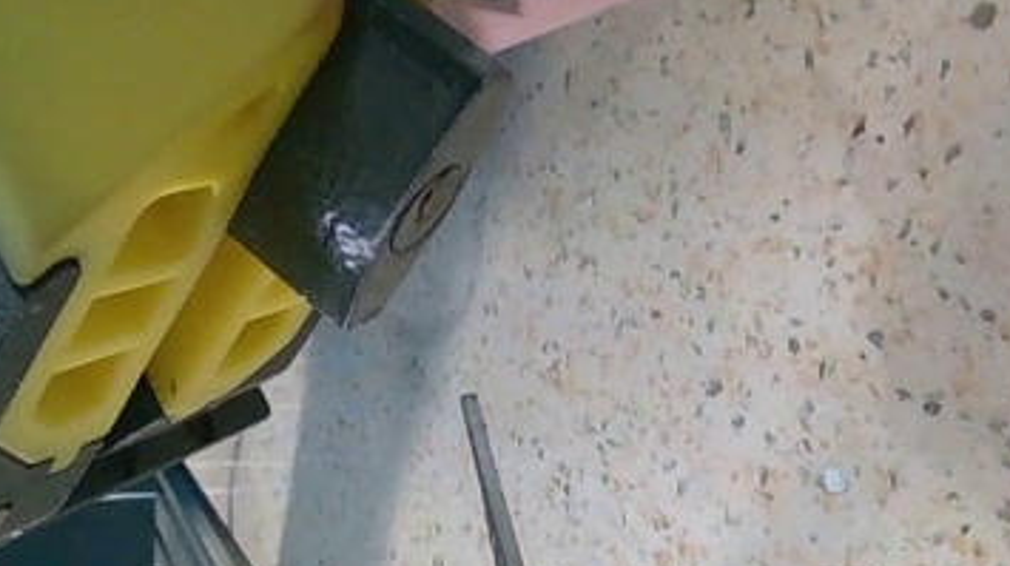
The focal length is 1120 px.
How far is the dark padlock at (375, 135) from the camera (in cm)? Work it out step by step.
True size: about 3.1 cm
Edge pixels: (316, 307), (420, 9)
Apparent size = sqrt((420 - 316)^2 + (307 - 9)^2) = 316 px
Depth = focal length * true size / apparent size = 1120 * 3.1 / 316 = 11.0 cm
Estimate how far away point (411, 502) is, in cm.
29.8
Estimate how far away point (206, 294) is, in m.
0.128
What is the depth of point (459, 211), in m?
0.271
